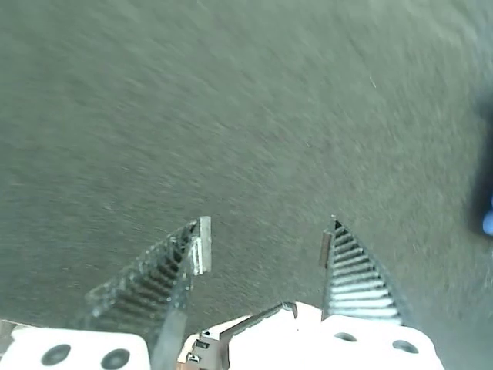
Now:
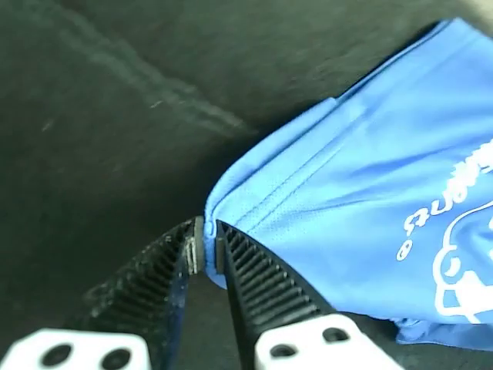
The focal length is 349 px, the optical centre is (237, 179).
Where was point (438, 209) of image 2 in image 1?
out of view
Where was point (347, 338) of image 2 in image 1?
on the gripper
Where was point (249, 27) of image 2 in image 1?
out of view
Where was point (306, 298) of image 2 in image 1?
on the gripper
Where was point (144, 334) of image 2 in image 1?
on the gripper
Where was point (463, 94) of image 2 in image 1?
out of view
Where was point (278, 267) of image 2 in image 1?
on the gripper
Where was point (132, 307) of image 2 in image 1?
on the gripper
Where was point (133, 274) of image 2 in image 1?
on the gripper
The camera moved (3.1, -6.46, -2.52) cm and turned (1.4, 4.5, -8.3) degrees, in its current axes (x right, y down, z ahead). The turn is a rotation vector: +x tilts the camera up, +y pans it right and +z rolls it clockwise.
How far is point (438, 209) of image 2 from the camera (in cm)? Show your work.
Match in image 1: out of view, so can't triangulate
Depth by eye ≈ 19.9 cm
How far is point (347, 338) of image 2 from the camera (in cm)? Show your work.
Match in image 1: it moves with the camera, so can't triangulate
Depth by eye ≈ 7.8 cm
